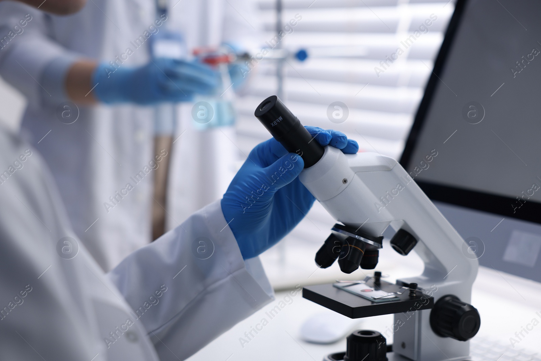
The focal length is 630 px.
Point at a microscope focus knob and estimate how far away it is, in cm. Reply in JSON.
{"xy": [454, 319], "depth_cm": 57.7}
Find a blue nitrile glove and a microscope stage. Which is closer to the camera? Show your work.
Blue nitrile glove: pixel (271, 193), depth ≈ 62.3 cm
Microscope stage: pixel (364, 304), depth ≈ 55.3 cm
Compare the depths: 55.3 < 62.3
Answer: microscope stage
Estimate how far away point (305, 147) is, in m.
0.543
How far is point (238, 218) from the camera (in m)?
0.654
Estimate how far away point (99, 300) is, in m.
0.567
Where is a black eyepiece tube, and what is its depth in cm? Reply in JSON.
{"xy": [288, 130], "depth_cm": 53.9}
